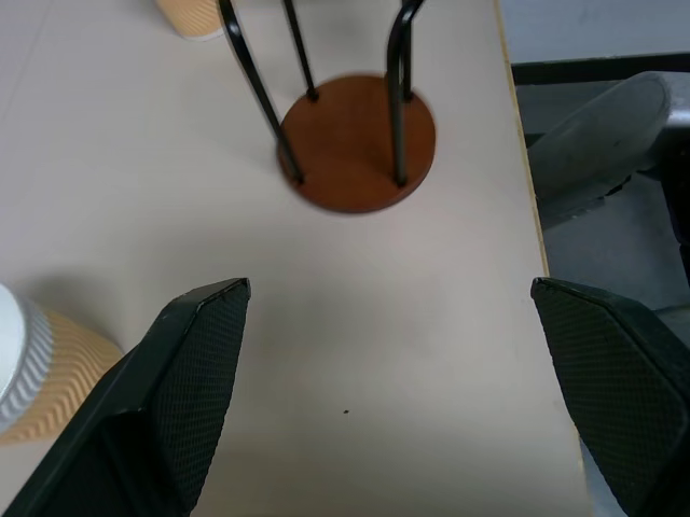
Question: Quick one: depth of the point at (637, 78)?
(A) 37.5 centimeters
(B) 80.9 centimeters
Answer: (A)

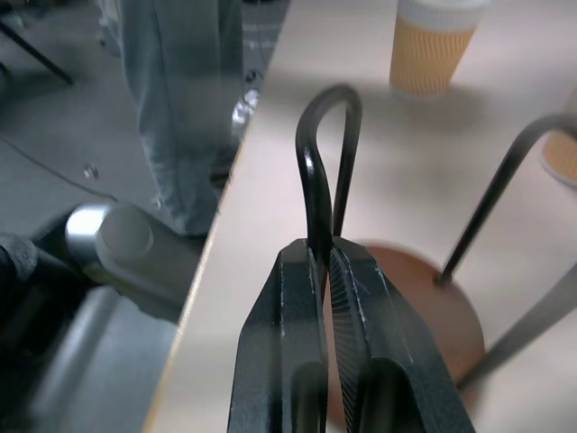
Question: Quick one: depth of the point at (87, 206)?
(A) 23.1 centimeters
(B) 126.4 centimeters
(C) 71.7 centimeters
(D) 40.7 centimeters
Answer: (D)

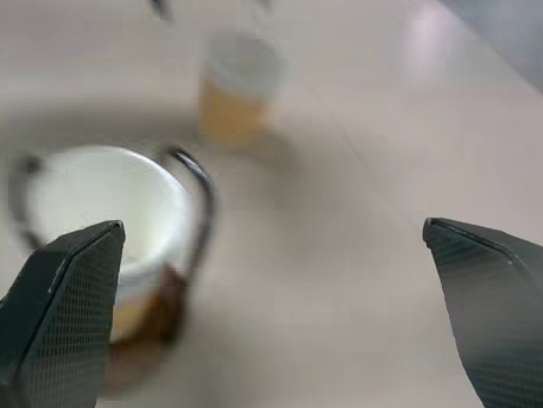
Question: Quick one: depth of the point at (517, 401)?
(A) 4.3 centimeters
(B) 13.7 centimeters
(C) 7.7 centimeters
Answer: (C)

